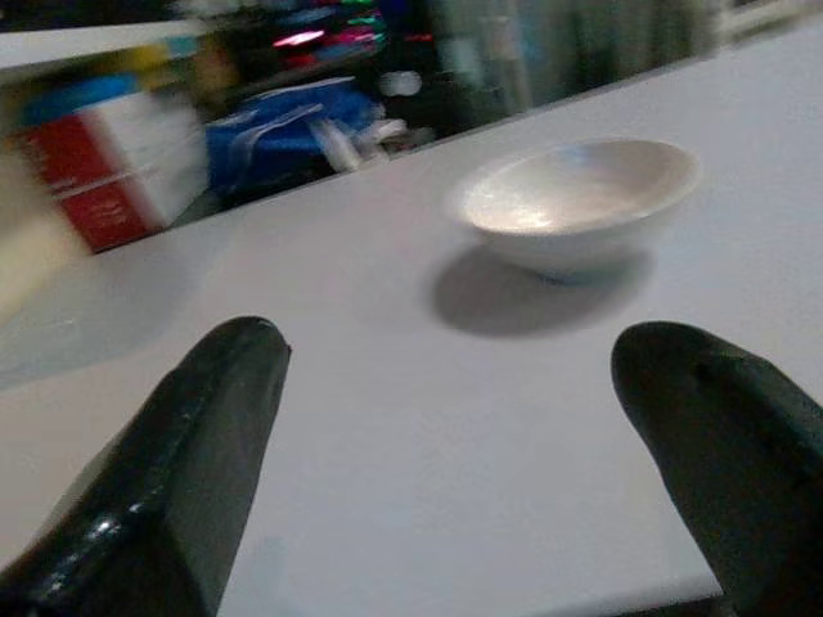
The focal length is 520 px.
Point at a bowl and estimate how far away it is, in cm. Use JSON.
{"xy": [572, 211], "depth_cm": 37.9}
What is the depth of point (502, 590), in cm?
18.8
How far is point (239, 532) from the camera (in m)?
0.08
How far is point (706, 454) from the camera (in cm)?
7.6
